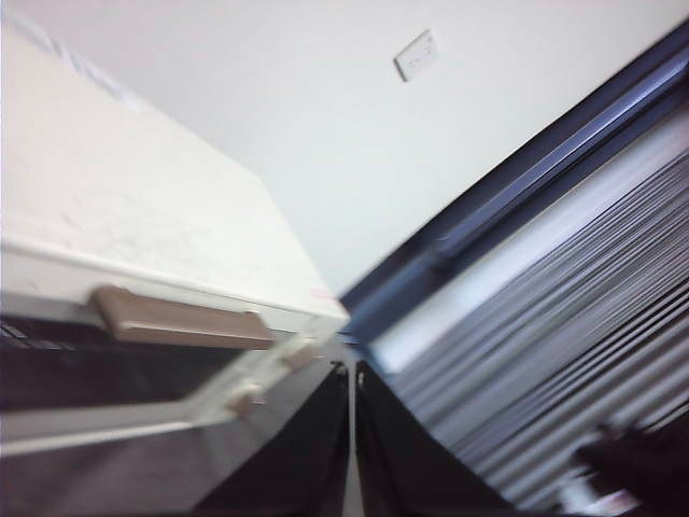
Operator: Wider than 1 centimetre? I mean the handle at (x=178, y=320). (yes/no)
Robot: Yes.
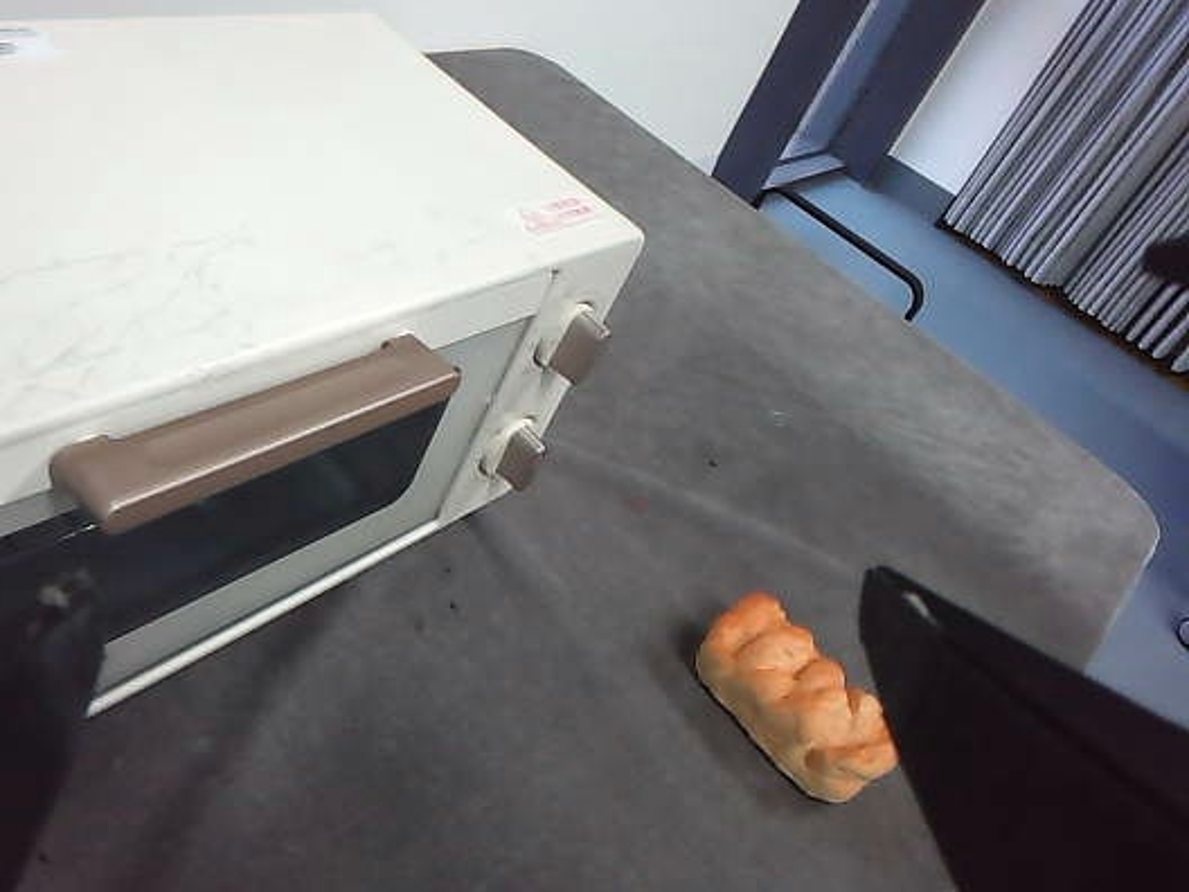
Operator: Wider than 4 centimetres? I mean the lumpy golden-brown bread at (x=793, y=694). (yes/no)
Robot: Yes.
